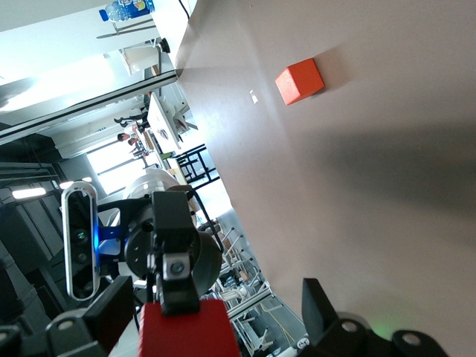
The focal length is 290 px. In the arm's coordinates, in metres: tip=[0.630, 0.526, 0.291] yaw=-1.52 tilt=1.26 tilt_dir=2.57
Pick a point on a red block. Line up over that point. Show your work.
Red block: at (186, 333)
Spot straight below the gripper: (220, 284)
Gap right in the picture ≈ 0.015 m (measured in the arm's xy plane; from this camera angle, the point appears left of the landing spot)
Gap up in the picture ≈ 0.015 m (measured in the arm's xy plane; from this camera angle, the point appears below the landing spot)
Picture right, in the arm's axes = (cos(yaw), sin(yaw)) = (cos(-1.52), sin(-1.52)) = (0.051, -0.999)
Picture up, in the arm's axes = (-sin(yaw), cos(yaw)) = (0.999, 0.051)
Move = gap right * picture right + gap up * picture up = 0.015 * (0.051, -0.999) + 0.015 * (0.999, 0.051) = (0.016, -0.014) m
New position = tip + move = (0.630, 0.526) + (0.016, -0.014) = (0.646, 0.512) m
Distance to move = sqrt(0.016^2 + (-0.014)^2) = 0.021 m
Lined up before moving (within 0.02 m)? 0.021 >= 0.02, so no
